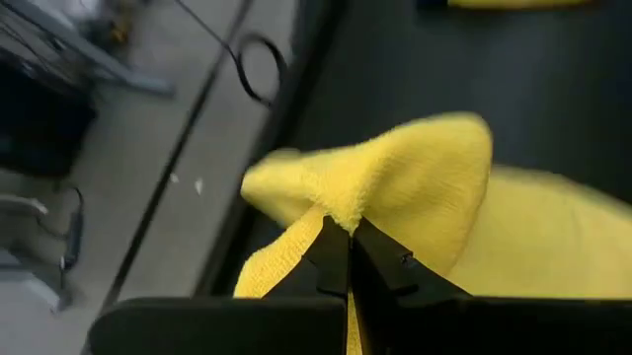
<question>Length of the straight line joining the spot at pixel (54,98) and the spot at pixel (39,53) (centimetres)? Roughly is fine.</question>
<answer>44 cm</answer>
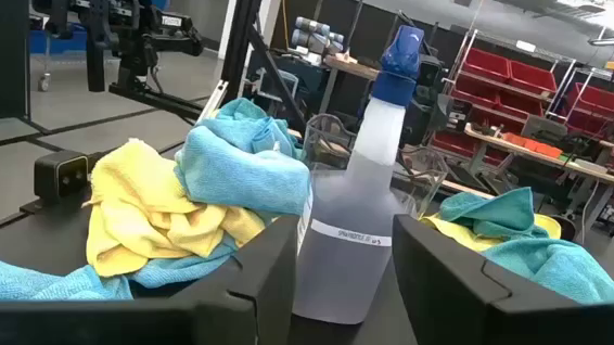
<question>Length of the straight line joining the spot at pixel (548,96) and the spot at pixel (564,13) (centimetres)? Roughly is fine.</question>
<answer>171 cm</answer>
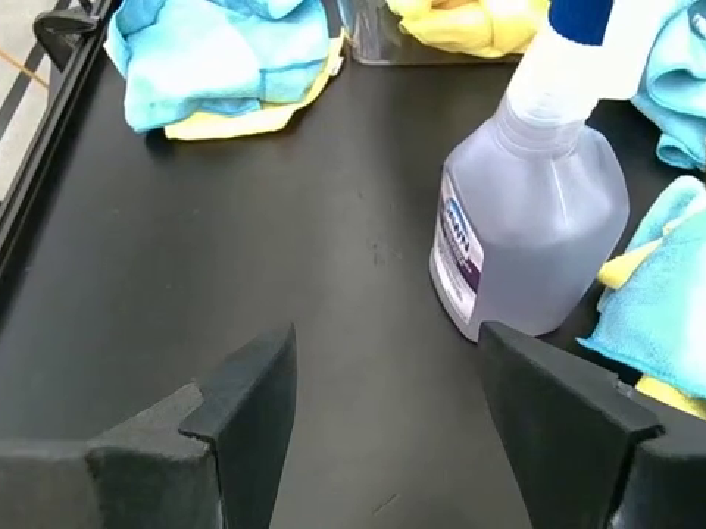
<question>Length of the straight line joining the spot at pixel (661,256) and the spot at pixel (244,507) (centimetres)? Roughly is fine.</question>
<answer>28 cm</answer>
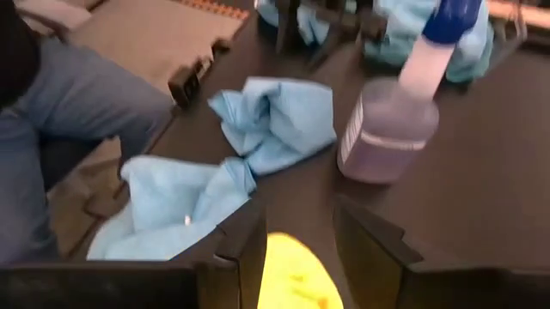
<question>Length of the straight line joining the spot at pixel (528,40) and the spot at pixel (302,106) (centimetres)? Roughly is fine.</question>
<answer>63 cm</answer>
